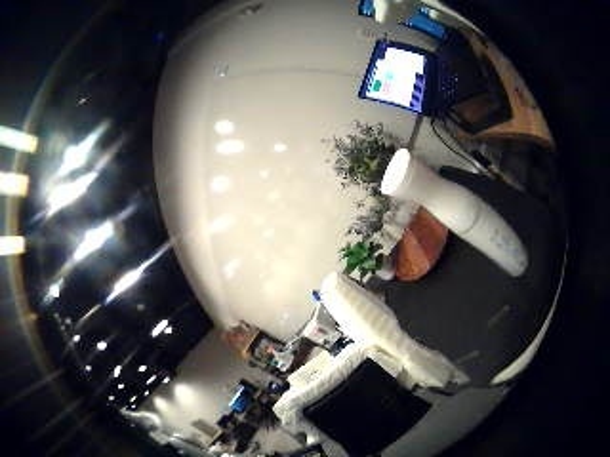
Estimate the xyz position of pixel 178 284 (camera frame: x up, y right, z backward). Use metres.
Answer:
(-1.730, -3.662, -3.229)

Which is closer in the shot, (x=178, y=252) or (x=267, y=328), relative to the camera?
(x=267, y=328)

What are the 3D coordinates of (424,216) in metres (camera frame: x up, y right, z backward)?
(0.034, 0.408, -0.397)

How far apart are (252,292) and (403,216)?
1599mm

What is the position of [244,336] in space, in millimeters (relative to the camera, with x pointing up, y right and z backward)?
(-1862, -974, -1972)

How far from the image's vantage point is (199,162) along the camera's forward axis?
1014 millimetres

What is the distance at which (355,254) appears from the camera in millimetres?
525

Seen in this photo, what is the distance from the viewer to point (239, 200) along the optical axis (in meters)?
0.97

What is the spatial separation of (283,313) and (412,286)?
144.6 cm

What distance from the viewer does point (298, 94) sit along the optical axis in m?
0.53

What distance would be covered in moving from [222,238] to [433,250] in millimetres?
1510

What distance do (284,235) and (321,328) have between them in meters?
0.59

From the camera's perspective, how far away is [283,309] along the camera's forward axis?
1.40 metres

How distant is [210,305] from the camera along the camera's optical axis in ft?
10.23

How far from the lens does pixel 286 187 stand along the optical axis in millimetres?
775

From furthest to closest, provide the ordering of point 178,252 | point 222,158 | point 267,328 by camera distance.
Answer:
point 178,252 > point 267,328 > point 222,158

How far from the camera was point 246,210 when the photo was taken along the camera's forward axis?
0.98m

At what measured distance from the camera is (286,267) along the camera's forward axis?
1059 millimetres

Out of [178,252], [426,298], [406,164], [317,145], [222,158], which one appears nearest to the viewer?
[406,164]

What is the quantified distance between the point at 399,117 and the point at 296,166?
522mm

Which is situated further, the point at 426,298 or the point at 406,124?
the point at 406,124

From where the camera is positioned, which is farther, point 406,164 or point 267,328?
point 267,328

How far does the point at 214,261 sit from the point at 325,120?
6.150 ft
